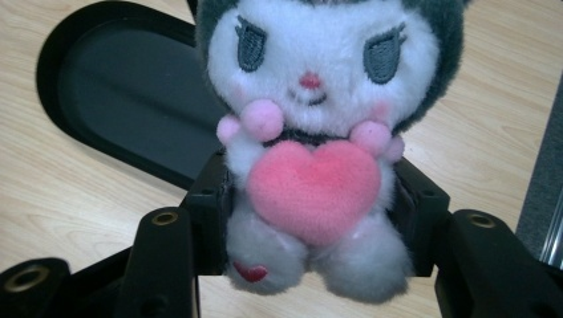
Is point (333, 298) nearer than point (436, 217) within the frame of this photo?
No

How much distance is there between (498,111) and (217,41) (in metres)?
0.37

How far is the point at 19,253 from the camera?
0.29m

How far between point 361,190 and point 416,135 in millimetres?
289

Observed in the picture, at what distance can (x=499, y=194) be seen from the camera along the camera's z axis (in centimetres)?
31.0

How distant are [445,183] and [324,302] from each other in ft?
0.59

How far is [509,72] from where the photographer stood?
13.01 inches

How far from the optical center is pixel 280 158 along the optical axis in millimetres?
63

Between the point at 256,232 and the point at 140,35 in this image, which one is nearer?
the point at 256,232

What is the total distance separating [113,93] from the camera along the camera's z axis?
312mm

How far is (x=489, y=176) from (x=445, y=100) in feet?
0.32

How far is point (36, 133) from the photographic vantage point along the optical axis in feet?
1.01

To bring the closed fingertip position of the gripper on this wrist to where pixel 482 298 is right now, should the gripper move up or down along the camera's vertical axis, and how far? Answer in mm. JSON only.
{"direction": "down", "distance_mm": 18}

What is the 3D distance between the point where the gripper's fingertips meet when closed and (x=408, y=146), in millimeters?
242

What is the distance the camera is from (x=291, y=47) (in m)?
0.06

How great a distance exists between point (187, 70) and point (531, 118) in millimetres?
389

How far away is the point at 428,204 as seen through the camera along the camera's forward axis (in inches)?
2.83

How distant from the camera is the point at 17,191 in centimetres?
29.9

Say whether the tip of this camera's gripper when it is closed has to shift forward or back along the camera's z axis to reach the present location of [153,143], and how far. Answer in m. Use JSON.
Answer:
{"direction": "forward", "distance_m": 0.194}

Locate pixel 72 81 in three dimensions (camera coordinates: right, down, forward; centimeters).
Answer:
(-22.9, -8.5, 31.4)

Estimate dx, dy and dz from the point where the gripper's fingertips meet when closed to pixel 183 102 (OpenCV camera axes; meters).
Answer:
(-0.114, -0.067, 0.200)

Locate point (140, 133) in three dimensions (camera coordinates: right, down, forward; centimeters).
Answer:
(-15.1, -2.7, 30.8)

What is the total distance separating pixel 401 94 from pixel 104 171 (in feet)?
1.06

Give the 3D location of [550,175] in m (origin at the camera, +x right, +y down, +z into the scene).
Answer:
(0.870, 0.055, 0.926)

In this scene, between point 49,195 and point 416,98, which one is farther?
point 49,195

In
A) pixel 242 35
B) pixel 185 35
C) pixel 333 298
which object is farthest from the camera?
pixel 185 35

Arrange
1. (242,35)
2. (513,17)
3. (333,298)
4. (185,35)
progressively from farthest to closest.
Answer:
(513,17) > (185,35) > (333,298) > (242,35)
